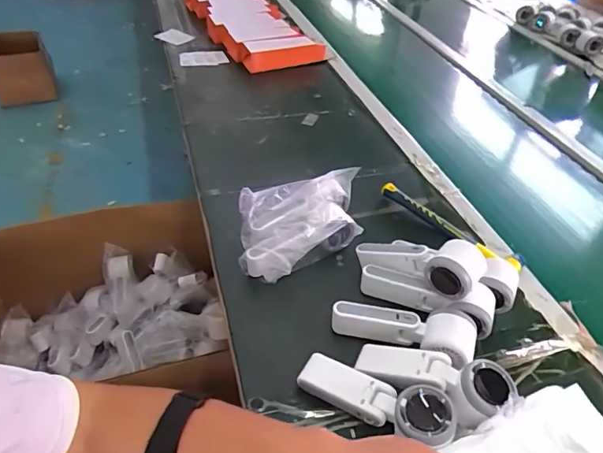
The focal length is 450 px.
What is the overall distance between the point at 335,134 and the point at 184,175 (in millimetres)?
1253

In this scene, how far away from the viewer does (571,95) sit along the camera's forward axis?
1781 millimetres

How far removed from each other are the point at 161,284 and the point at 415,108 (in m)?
1.131

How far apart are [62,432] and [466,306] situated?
436 mm

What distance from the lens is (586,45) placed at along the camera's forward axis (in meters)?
1.291

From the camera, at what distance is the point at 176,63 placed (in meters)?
1.130

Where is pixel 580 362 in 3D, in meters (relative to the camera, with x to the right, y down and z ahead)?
(0.331, 0.162, 0.534)

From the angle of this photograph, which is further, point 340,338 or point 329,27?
point 329,27

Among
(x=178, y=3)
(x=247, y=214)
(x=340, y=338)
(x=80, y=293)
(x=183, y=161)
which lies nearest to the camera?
(x=340, y=338)

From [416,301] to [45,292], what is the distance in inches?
31.13

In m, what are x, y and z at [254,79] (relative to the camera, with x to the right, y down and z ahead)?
(-0.115, -0.364, 1.105)

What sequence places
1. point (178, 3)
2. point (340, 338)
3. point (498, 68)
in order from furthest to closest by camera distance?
1. point (498, 68)
2. point (178, 3)
3. point (340, 338)

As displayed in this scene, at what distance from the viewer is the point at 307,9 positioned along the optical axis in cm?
143.2

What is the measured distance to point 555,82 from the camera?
5.961ft

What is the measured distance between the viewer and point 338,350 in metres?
0.558

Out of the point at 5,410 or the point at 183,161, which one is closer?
the point at 5,410

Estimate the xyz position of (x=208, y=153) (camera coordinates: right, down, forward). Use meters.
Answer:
(-0.179, -0.141, 0.860)

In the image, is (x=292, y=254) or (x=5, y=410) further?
(x=292, y=254)

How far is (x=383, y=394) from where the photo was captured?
476 mm

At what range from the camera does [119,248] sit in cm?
97.9

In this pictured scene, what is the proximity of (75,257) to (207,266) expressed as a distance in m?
0.279

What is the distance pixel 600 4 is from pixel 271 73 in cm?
124.9

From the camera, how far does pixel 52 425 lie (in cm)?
32.4
